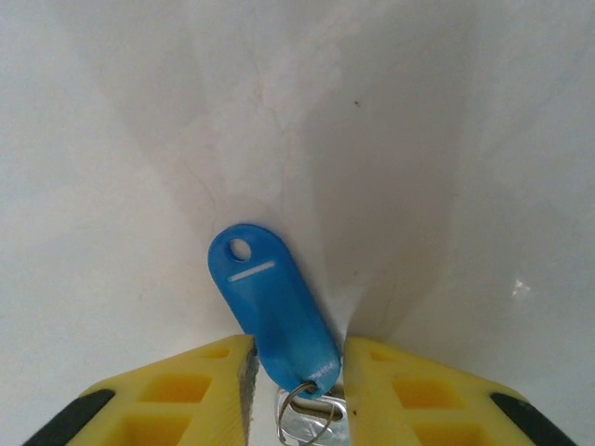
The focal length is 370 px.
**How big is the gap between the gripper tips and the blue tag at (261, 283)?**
Around 2.2 centimetres, I'd say.

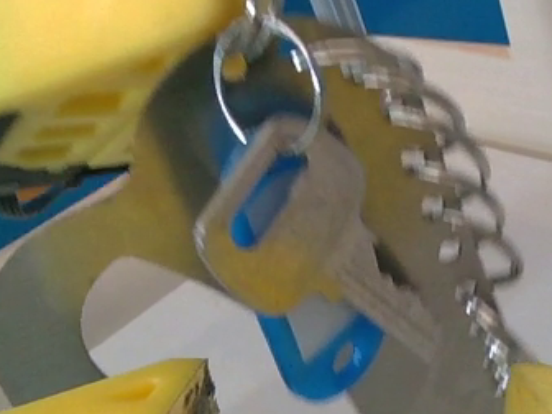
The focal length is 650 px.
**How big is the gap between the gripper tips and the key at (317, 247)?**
Around 2.4 centimetres, I'd say.

